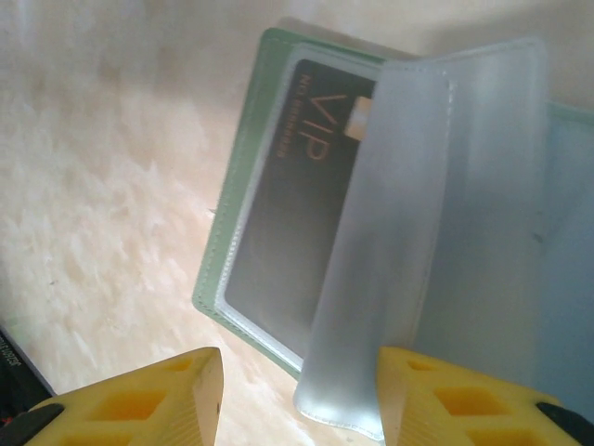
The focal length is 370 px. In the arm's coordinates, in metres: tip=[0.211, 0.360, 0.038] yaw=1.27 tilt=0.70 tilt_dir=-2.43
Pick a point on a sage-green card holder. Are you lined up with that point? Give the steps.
Sage-green card holder: pixel (233, 233)
Where the gripper would land, going straight down: (316, 353)
Offset right in the image ≈ -0.048 m
Offset up in the image ≈ 0.028 m
Image right, in the arm's axes = (cos(yaw), sin(yaw)) = (cos(1.27), sin(1.27)) = (0.296, 0.955)
Image up, in the arm's axes = (-sin(yaw), cos(yaw)) = (-0.955, 0.296)
Move = offset right × image right + offset up × image up = -0.048 × (0.296, 0.955) + 0.028 × (-0.955, 0.296) = (-0.041, -0.038) m
New position = tip + move = (0.211, 0.360) + (-0.041, -0.038) = (0.170, 0.322) m
Distance to move = √((-0.041)² + (-0.038)²) = 0.056 m
Lined up (within 0.02 m)? 0.056 ≥ 0.02, so no
